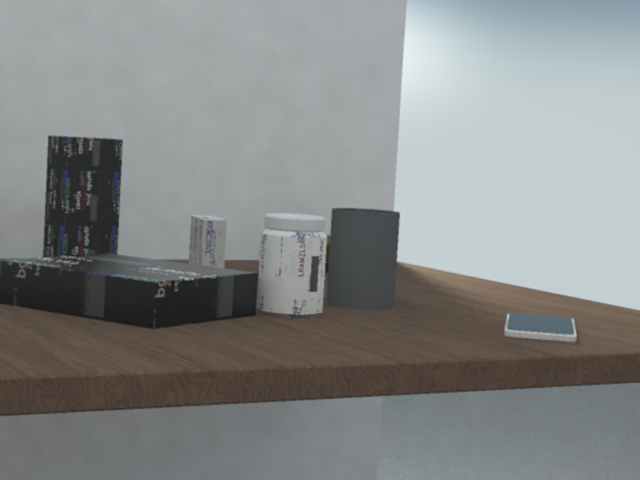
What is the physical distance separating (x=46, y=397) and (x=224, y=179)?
3.392 ft

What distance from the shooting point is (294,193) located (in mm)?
2121

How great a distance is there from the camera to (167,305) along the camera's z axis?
1.326m

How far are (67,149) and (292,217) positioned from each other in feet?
1.290

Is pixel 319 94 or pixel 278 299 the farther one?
pixel 319 94

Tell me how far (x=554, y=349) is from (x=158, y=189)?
2.742ft

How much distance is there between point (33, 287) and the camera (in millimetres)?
1398

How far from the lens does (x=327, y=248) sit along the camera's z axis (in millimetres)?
1899

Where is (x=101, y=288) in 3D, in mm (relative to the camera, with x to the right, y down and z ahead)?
(-213, 47, 1347)

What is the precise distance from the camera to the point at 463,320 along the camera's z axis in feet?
4.957

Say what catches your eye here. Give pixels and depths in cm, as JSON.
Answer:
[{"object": "box", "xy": [128, 289], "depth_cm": 132.8}, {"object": "mug", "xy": [363, 258], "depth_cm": 154.9}]

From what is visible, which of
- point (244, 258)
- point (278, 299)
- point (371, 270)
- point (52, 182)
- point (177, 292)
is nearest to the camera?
point (177, 292)

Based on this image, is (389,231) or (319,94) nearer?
(389,231)

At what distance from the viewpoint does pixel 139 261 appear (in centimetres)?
148.9

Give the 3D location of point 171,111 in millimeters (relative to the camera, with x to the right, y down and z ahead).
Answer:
(-216, -187, 2007)

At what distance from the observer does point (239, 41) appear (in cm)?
205.0

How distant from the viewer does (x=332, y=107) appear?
84.24 inches

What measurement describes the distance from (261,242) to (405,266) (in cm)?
67.7
